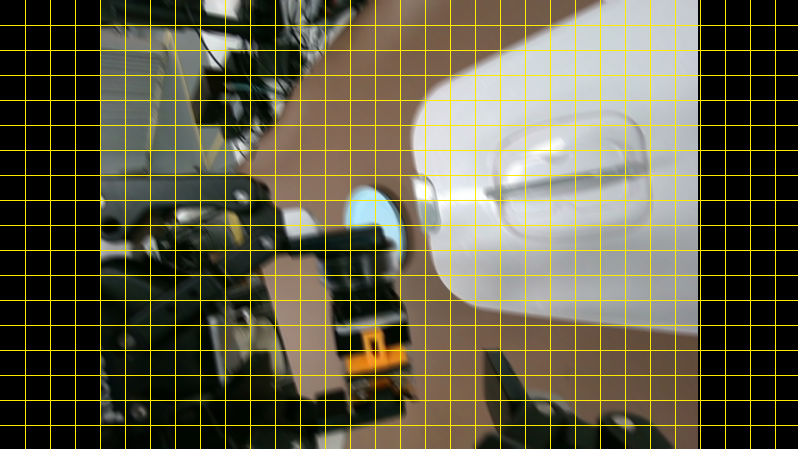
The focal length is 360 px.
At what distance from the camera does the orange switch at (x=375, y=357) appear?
13cm
